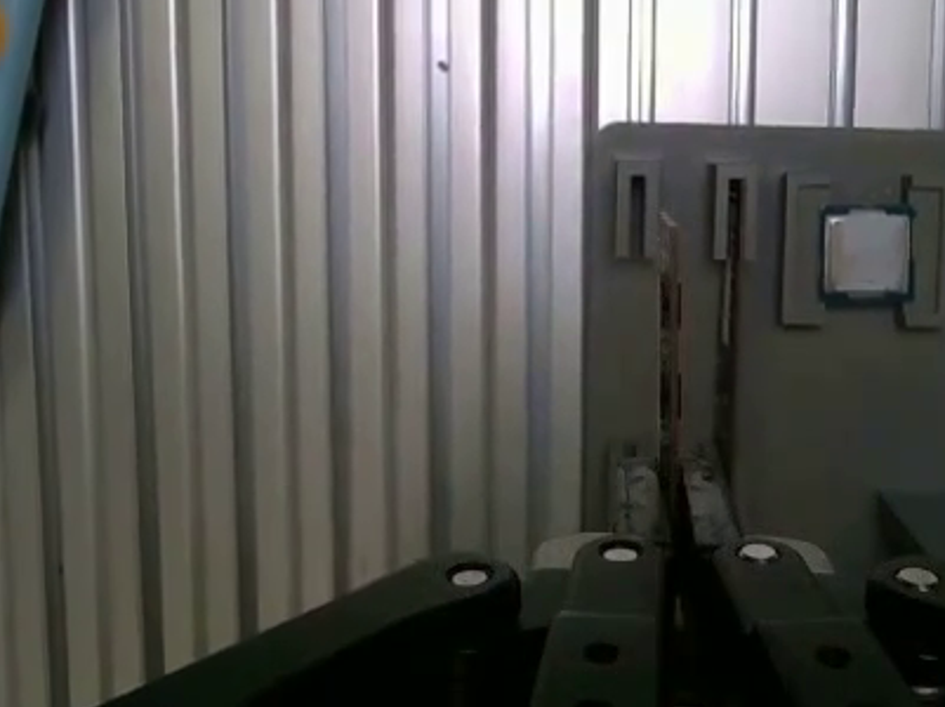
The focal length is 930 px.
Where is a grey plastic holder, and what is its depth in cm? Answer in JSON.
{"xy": [858, 399], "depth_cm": 36.5}
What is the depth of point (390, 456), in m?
0.376
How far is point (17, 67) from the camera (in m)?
0.331
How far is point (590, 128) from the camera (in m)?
0.363
